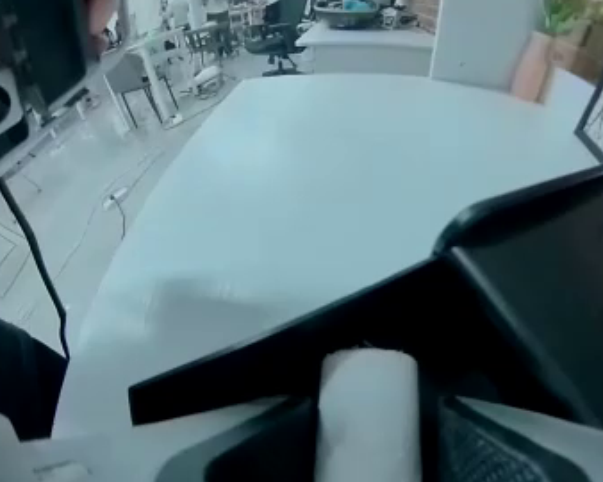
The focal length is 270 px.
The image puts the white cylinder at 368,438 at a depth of 7.8 cm.
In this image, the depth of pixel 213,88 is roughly 395.2 cm.
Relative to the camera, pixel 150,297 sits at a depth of 18.1 cm.
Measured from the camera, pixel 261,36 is 331.2 cm away.
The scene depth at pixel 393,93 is 39.1 cm.
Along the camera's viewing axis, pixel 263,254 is 19.1 cm out.
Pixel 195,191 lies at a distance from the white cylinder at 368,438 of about 24.1 cm.
